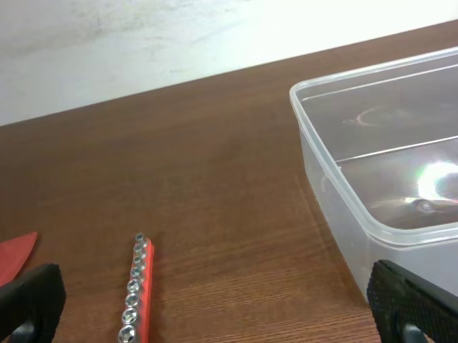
Tell me the along-axis distance from the gripper's tips to the container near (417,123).
=> 9.5 inches or so.
Relative to the gripper, is the container on the left?
=> No.
